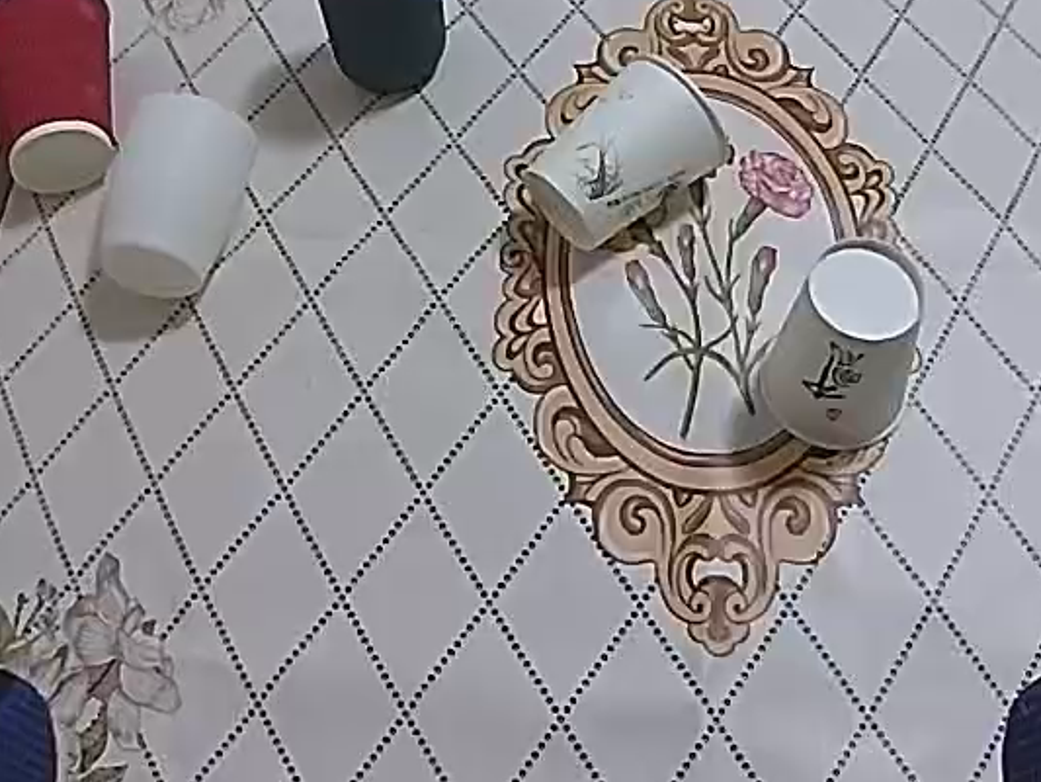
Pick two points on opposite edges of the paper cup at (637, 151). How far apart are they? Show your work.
Real span ≈ 11.1 cm
Endpoints: (559, 231), (697, 92)
Span in pixels = √((697 − 559)² + (231 − 92)²) = 196 px
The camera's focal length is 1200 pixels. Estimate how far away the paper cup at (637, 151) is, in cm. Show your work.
Depth = focal length × real span / span in pixels = 1200 × 11.1 / 196 = 68.0 cm
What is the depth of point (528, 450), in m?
0.609
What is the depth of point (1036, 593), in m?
0.548
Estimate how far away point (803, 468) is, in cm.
59.4
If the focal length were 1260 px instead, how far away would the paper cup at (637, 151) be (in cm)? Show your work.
Depth = focal length × real span / span in pixels = 1260 × 11.1 / 196 = 71.4 cm
